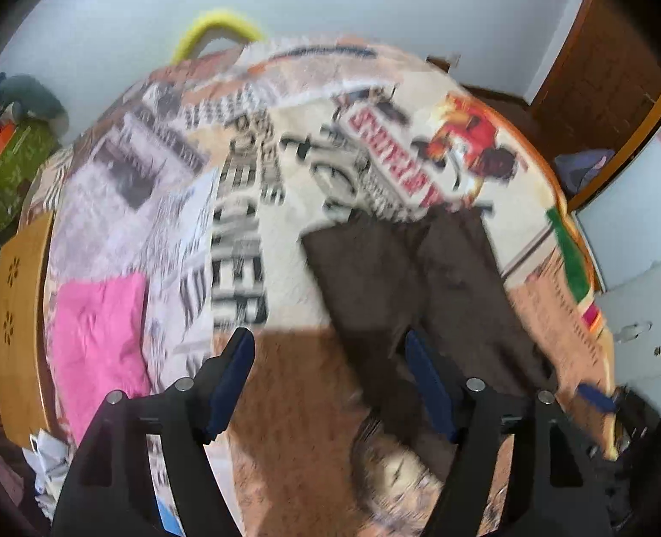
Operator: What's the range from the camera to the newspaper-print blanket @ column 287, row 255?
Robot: It's about 21.4 centimetres away.
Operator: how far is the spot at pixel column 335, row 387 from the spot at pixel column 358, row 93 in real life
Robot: My estimate is 38.0 centimetres.
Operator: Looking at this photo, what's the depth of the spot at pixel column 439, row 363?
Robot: Approximately 8.7 centimetres.
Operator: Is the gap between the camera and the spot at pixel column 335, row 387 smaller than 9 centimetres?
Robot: no
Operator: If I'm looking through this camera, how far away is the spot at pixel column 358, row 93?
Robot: Depth: 32.6 centimetres.
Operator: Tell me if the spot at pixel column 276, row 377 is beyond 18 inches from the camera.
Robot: no
